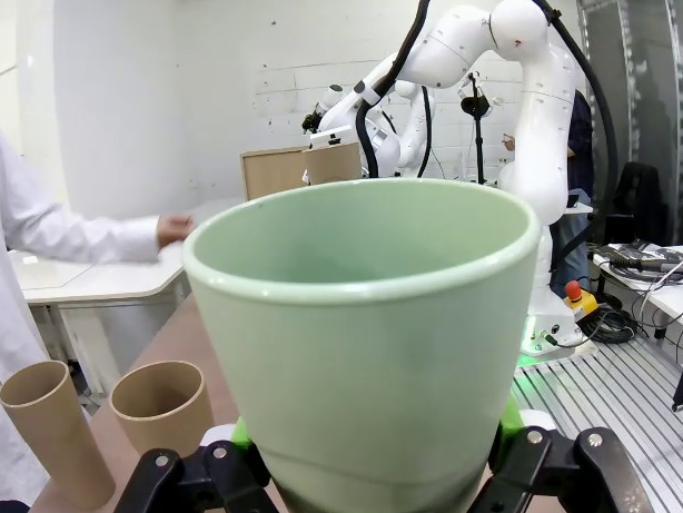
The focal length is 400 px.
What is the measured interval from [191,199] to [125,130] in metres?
1.045

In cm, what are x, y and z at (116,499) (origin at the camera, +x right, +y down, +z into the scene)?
(-25.7, 27.6, 35.0)

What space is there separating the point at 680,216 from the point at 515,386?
8.931 ft

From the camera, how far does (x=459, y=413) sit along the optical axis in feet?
0.247

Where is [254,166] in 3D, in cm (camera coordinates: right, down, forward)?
(-48.8, -50.6, 218.5)

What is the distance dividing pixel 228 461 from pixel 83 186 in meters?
2.087

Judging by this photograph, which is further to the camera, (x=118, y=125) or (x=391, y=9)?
(x=391, y=9)

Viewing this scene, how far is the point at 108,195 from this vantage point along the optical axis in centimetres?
192.9

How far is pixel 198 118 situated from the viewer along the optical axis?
314.2cm

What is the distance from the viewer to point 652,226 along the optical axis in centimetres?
201.7

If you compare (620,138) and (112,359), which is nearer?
(112,359)

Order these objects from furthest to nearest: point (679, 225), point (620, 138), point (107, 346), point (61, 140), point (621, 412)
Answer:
point (620, 138) → point (679, 225) → point (107, 346) → point (61, 140) → point (621, 412)

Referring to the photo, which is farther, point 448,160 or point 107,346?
point 448,160

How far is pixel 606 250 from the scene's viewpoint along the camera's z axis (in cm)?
102.2

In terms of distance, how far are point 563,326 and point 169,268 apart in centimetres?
109.5

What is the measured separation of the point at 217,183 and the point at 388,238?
3403 mm

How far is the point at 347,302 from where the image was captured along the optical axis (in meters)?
0.061

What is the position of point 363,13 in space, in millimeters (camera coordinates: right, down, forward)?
(186, -2030, 2954)

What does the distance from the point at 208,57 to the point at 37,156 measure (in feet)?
6.383

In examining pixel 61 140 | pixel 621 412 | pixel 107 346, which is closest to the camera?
pixel 621 412

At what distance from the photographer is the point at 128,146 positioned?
2.145 m

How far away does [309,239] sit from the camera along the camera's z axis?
0.122 metres

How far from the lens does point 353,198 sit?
12.3cm
